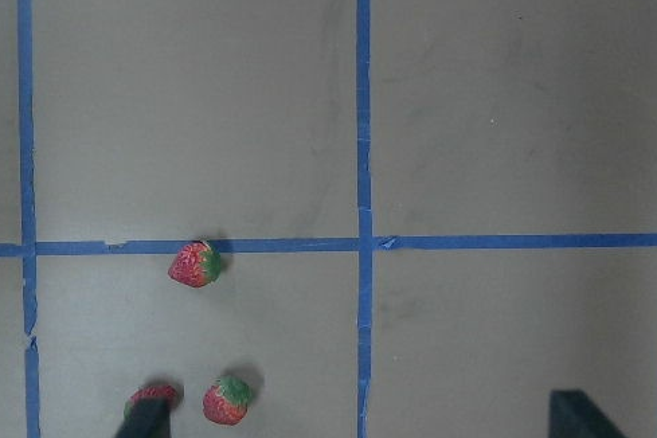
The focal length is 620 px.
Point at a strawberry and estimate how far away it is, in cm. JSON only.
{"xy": [196, 265], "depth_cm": 43.0}
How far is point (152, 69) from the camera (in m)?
0.448
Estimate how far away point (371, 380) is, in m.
0.465
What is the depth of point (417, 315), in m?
0.463
